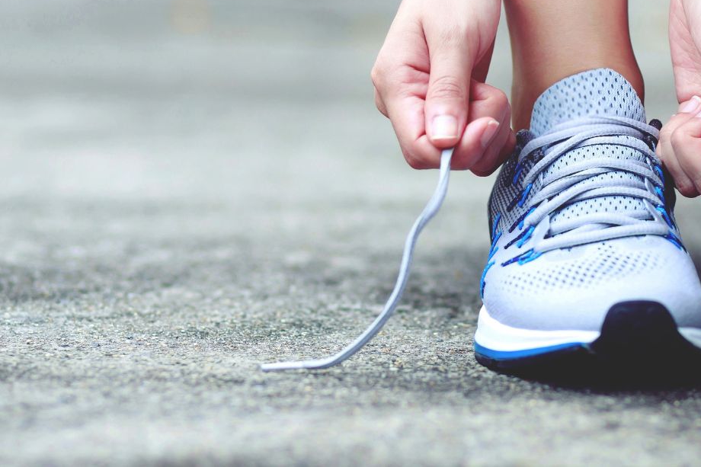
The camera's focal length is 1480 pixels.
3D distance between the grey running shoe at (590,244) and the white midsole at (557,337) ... 54 millimeters
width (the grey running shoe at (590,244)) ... 85 millimeters
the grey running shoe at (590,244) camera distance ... 662 millimeters
